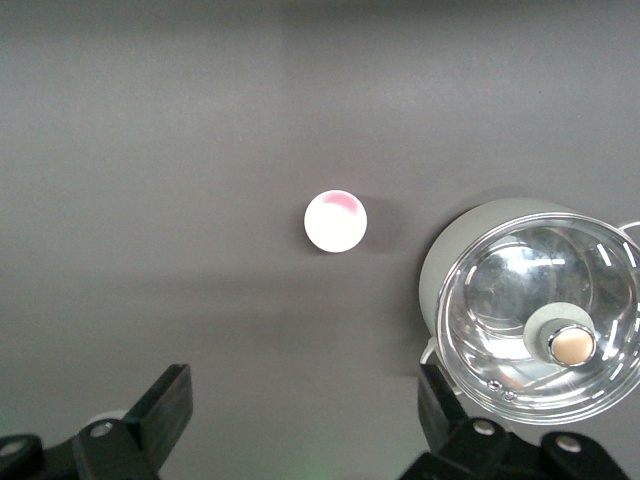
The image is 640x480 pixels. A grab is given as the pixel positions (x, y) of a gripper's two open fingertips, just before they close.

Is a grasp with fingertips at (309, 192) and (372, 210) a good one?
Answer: Yes

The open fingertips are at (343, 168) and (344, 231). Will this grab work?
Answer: No

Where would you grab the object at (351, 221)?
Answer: [[305, 207], [368, 227]]

